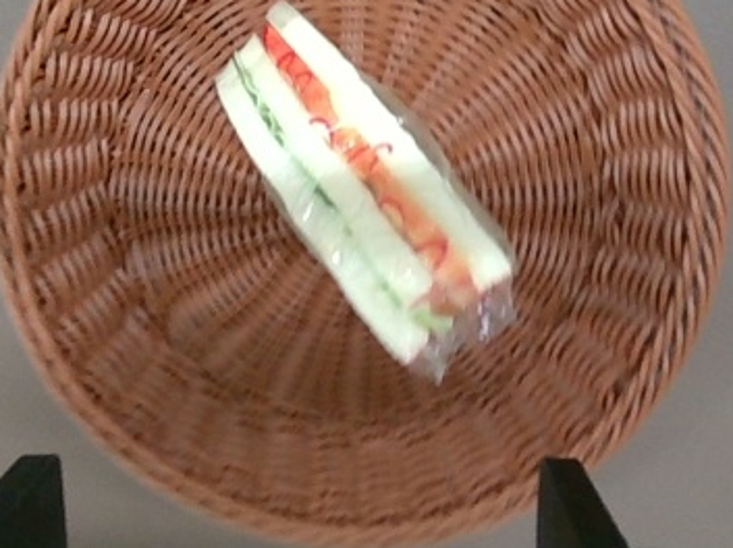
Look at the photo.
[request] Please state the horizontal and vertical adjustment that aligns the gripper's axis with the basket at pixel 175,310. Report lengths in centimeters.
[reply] 7.5 cm left, 2.7 cm down
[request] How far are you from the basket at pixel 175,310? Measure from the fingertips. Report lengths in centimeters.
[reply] roughly 22.1 cm
